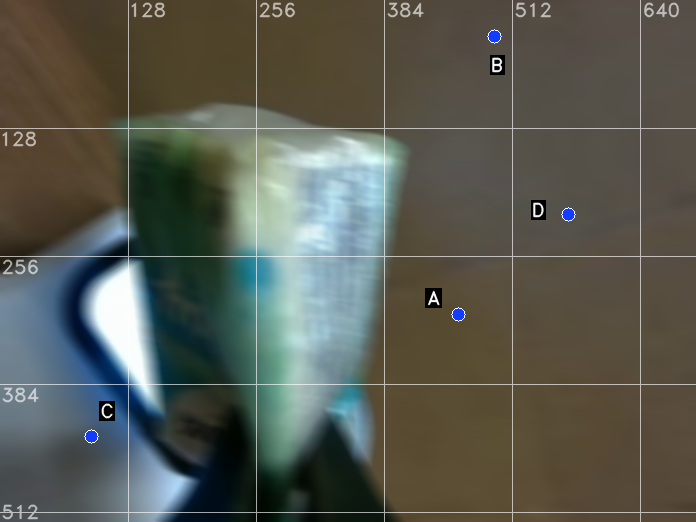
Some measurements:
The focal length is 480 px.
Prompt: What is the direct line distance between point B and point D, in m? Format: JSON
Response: {"estimate_m": 0.074}

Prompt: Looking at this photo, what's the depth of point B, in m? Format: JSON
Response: {"estimate_m": 0.183}

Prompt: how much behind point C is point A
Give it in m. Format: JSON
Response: {"estimate_m": 0.115}

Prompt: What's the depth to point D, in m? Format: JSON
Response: {"estimate_m": 0.199}

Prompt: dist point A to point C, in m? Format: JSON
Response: {"estimate_m": 0.164}

